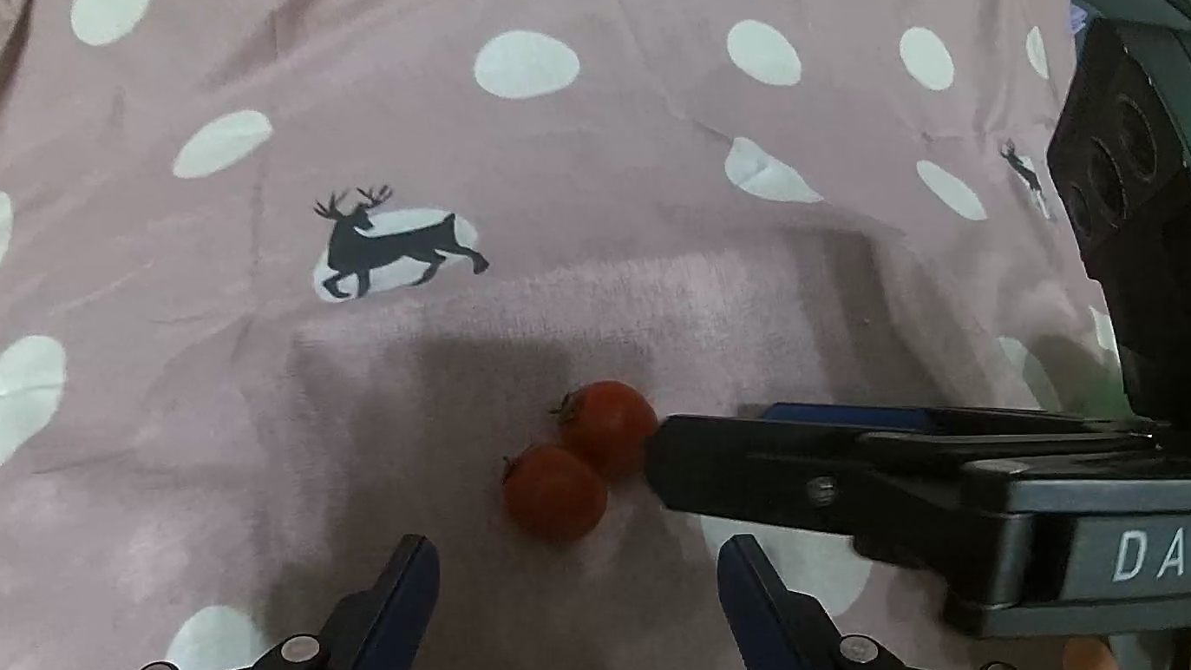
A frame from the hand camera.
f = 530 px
The red fruit at (556, 498) has a depth from the camera of 14.3cm.
The red fruit at (556, 498) has a width of 3.0cm.
From the look of it, the cloth at (686, 121) is 28.6cm from the camera.
